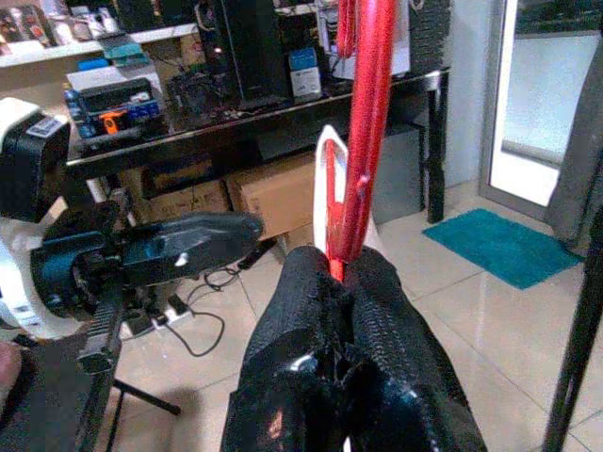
Operator: Checking: how far is the spot at column 38, row 200 from my camera right now? (Unit: centimeters)
Robot: 16.3 centimeters
Operator: Give the depth of the spot at column 157, row 273 relative to the camera. (Unit: centimeters)
Robot: 18.9 centimeters
Operator: I need to know which of the spot at column 47, row 40 and the spot at column 89, row 393 is farther from the camera.
Robot: The spot at column 47, row 40
Operator: Which one is farther, camera-wise: the spot at column 48, row 161 or the spot at column 86, row 132?
Robot: The spot at column 86, row 132
Operator: How far apart, point to point, are the spot at column 38, row 200 and the spot at column 47, row 40? (Unit: centimeters)
Robot: 160.8 centimeters
